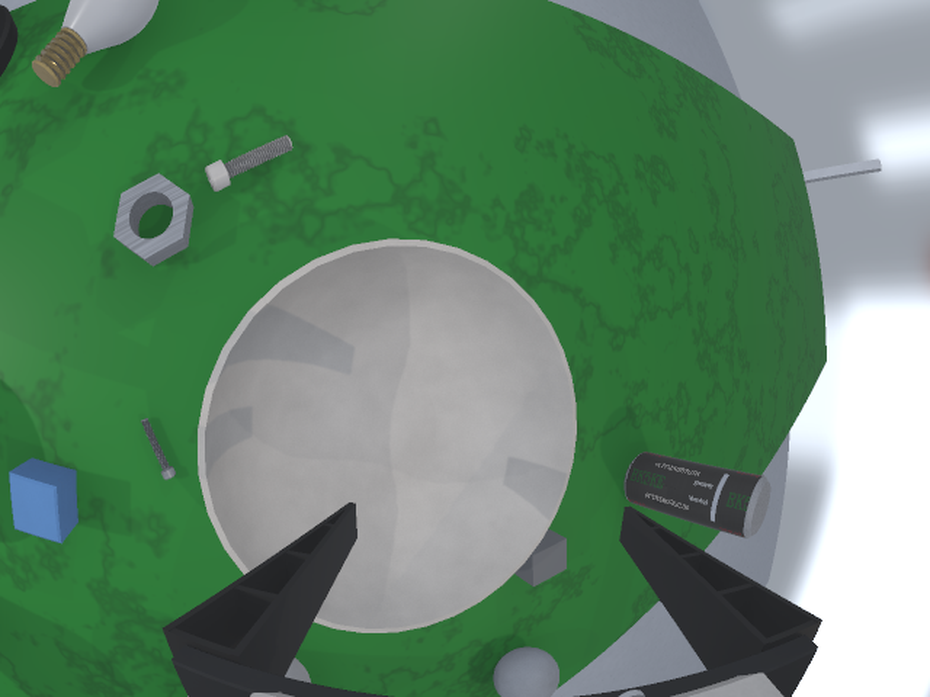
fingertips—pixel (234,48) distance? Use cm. 29.6 centimeters
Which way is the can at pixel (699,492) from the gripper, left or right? right
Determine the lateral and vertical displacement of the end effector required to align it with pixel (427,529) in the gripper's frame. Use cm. left: 3.3 centimeters, then down: 4.8 centimeters
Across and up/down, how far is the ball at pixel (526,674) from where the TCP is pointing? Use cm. right: 3.8 centimeters, then down: 19.7 centimeters
